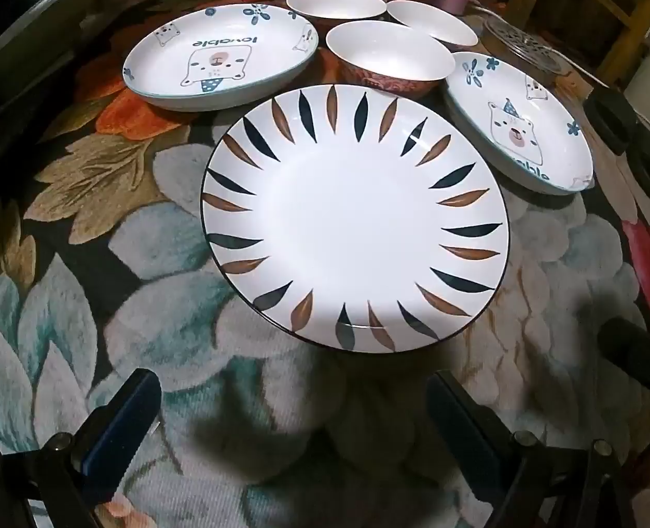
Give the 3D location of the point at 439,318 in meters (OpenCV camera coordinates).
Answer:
(0.067, 0.030, 0.175)

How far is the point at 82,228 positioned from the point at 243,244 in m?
0.136

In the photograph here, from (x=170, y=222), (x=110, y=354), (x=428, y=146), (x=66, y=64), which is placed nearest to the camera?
(x=110, y=354)

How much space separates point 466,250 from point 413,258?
3.9 centimetres

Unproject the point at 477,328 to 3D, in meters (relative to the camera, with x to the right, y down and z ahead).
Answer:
(0.103, 0.041, 0.194)

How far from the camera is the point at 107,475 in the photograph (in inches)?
2.18

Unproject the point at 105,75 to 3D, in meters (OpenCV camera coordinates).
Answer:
(-0.247, -0.226, 0.259)

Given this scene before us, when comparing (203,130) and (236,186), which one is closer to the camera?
(236,186)

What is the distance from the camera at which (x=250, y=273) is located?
0.174 meters

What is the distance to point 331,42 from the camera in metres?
0.225

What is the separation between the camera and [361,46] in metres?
0.251

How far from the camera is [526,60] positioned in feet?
1.002

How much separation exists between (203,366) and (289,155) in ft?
0.504

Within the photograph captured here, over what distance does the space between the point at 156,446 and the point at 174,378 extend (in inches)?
1.78

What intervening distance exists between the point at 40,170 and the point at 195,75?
17.9cm

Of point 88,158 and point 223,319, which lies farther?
point 88,158

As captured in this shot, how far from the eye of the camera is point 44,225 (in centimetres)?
18.9

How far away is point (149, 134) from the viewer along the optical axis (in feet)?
0.748

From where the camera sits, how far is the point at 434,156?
228mm

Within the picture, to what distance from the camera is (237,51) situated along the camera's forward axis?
0.267 metres

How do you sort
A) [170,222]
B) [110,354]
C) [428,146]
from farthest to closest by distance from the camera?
1. [428,146]
2. [170,222]
3. [110,354]

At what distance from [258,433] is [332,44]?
0.957 feet
